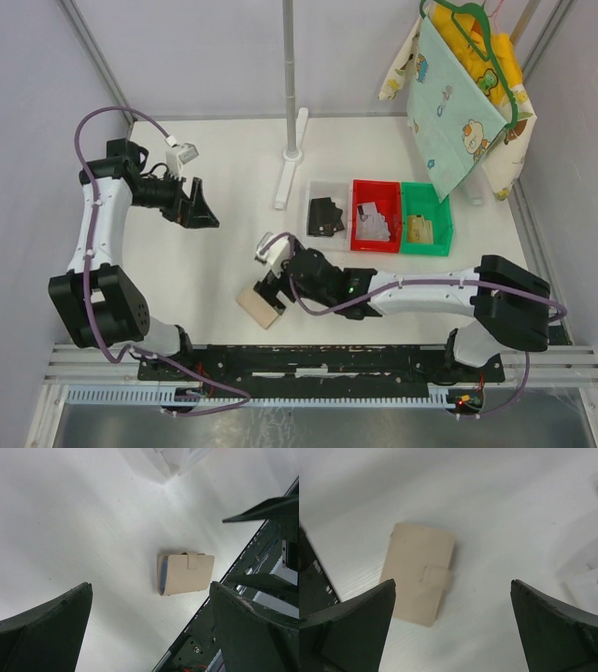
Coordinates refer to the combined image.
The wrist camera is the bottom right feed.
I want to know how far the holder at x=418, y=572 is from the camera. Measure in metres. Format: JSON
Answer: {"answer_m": 0.220}
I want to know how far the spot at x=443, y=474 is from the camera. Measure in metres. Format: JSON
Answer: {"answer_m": 0.269}
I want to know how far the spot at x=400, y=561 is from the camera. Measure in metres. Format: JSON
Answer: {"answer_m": 0.223}
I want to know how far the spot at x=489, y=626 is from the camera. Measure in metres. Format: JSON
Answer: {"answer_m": 0.240}
